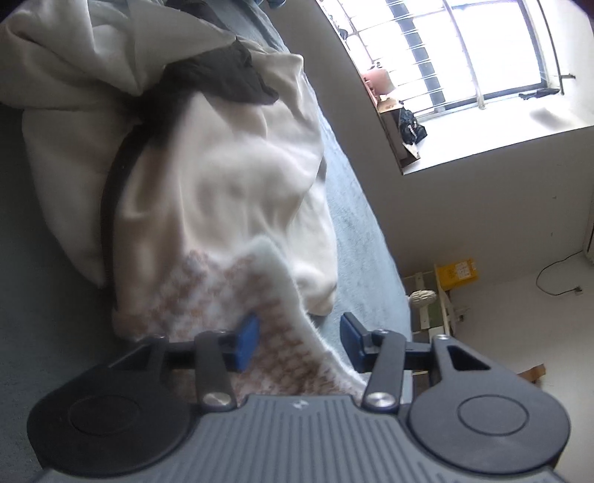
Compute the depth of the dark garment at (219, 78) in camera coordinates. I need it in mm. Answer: 233
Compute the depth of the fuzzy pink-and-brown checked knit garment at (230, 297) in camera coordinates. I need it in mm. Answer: 185
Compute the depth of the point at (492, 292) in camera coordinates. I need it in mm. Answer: 2036
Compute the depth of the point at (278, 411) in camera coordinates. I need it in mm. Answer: 62
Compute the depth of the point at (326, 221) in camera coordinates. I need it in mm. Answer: 471
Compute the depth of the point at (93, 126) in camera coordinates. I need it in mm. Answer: 139
